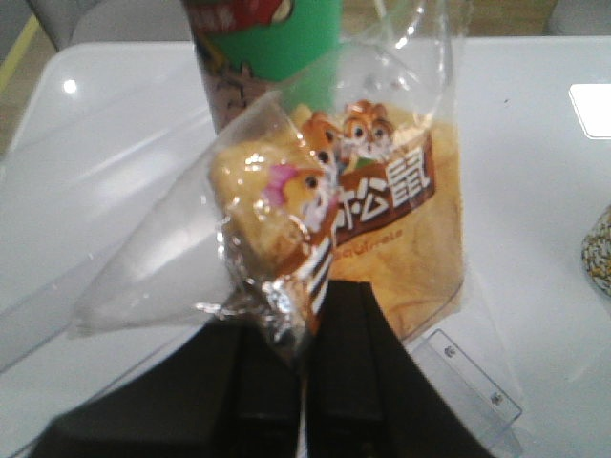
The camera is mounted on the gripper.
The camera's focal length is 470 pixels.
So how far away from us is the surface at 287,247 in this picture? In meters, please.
0.100 m

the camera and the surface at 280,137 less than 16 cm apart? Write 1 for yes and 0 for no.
1

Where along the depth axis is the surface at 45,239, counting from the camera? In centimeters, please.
46.4 cm

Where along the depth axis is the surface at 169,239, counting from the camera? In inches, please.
7.8 in

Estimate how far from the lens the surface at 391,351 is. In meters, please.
0.088 m

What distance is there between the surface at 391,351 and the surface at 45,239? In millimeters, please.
464 mm

